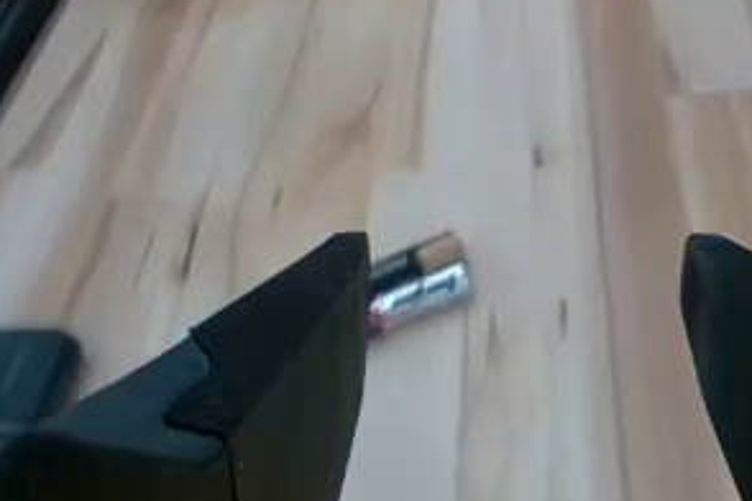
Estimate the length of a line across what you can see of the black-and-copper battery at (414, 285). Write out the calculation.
Physical size ≈ 2.6 cm
Edge pixels: (402, 252), (426, 316)
Apparent size = sqrt((426 - 402)^2 + (316 - 252)^2) = 68 px
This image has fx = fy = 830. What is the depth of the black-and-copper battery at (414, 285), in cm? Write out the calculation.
Distance = focal length * physical size / apparent size = 830 * 2.6 / 68 = 31.7 cm
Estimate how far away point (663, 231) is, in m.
0.321
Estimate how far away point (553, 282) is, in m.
0.315
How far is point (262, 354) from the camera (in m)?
0.071
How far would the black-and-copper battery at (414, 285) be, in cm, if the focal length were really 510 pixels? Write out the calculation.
Distance = focal length * physical size / apparent size = 510 * 2.6 / 68 = 19.5 cm
